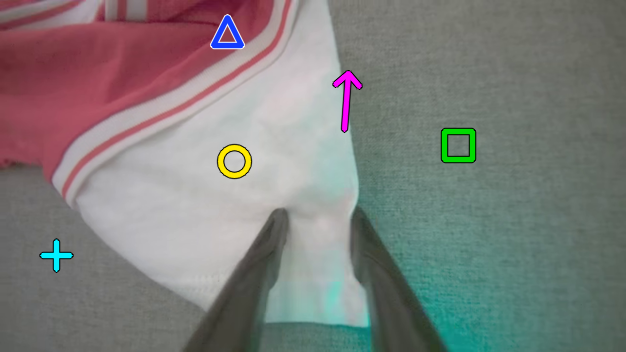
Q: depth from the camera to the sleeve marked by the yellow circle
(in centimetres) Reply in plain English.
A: The depth is 10.9 centimeters.
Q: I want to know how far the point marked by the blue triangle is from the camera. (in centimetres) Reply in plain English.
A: Looks like 11.1 centimeters.
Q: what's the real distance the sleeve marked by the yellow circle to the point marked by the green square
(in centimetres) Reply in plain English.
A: Around 9.2 centimeters, point to point.
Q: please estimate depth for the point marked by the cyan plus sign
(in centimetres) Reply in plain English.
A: That's 11.9 centimeters.
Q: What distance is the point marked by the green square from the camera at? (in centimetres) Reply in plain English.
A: It's roughly 9.2 centimeters from the lens.
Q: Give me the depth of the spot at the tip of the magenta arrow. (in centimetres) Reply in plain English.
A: It's about 10.5 centimeters away.
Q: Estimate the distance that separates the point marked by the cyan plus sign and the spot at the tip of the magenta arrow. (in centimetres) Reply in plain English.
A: ~17.2 centimeters
